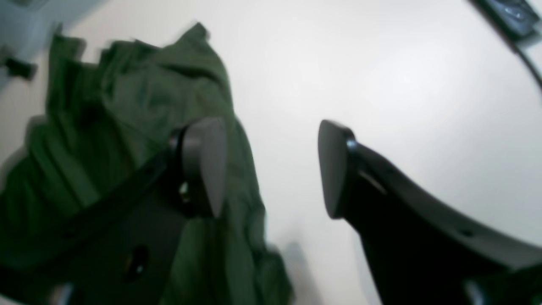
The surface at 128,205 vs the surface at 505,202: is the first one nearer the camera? Yep.
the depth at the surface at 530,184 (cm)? ~15.1 centimetres.
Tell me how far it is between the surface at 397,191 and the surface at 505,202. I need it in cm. ~14.8 centimetres.
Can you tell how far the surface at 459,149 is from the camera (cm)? ~16.7 centimetres.
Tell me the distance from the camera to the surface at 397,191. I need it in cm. ~6.6 centimetres.
